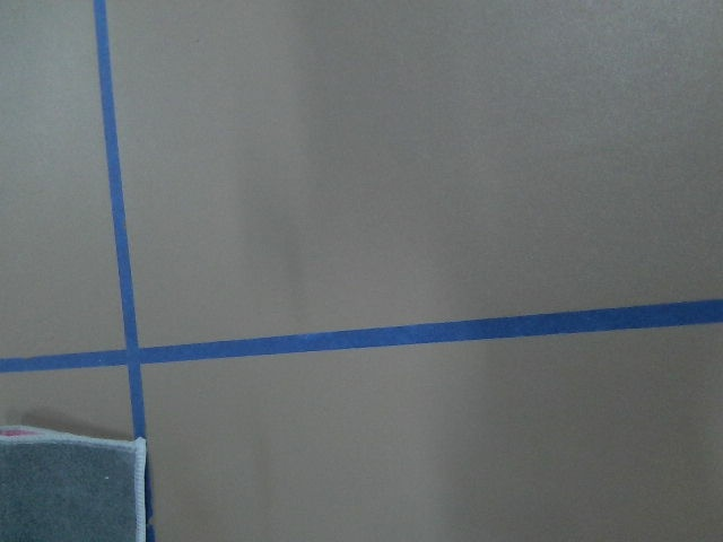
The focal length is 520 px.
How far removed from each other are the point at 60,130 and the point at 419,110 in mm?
254

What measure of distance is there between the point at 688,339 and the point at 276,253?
20.9cm

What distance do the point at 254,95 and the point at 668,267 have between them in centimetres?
23.5

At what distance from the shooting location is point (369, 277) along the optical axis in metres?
0.279

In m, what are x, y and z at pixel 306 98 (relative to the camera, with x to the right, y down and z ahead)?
(-0.031, -0.096, 0.293)

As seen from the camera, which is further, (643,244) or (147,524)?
(147,524)

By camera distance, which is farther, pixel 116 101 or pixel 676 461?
pixel 116 101

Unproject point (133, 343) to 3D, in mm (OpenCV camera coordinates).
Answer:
(-146, 48, 334)

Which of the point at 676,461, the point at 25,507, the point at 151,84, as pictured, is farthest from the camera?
the point at 25,507

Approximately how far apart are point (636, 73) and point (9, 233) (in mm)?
408

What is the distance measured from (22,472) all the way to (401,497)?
0.266m

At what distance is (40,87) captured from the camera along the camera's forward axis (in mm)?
365

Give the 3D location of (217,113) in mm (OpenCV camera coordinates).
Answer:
(-87, -94, 314)

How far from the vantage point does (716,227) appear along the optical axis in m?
0.224

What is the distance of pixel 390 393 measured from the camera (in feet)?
0.899

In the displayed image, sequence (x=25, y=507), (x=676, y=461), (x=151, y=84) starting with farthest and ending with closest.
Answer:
(x=25, y=507)
(x=151, y=84)
(x=676, y=461)

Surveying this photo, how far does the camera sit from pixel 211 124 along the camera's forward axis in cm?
31.5

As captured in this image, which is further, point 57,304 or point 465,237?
point 57,304

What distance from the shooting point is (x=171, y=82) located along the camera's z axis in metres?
0.326

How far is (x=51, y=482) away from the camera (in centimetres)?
34.8

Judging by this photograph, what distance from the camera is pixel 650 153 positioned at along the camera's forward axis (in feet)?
0.765

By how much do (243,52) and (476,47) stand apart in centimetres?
13.7

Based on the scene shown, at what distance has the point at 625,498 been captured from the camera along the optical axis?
23.5 centimetres
